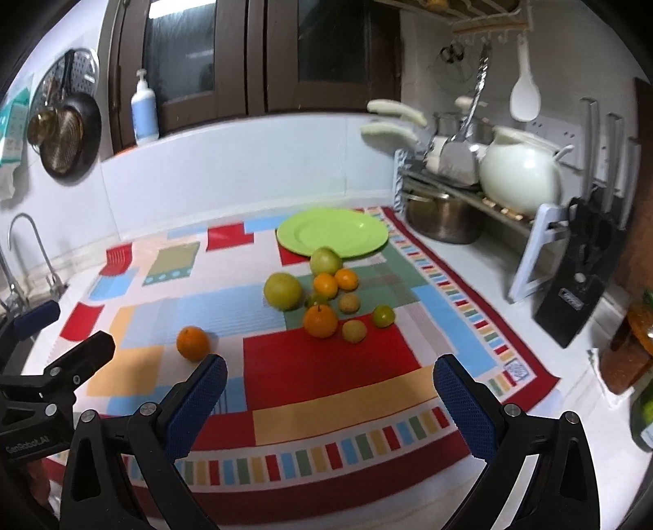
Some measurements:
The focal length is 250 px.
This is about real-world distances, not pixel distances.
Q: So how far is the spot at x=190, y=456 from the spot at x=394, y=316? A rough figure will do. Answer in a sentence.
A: From the spot at x=190, y=456 to the spot at x=394, y=316 it is 28 cm.
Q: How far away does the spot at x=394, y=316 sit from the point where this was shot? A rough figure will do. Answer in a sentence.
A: Measured from the camera, the spot at x=394, y=316 is 30 cm away.
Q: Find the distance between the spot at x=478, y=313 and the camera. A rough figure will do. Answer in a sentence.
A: From the lens, the spot at x=478, y=313 is about 32 cm away.
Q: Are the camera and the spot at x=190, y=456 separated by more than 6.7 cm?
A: yes
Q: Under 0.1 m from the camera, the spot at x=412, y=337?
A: no
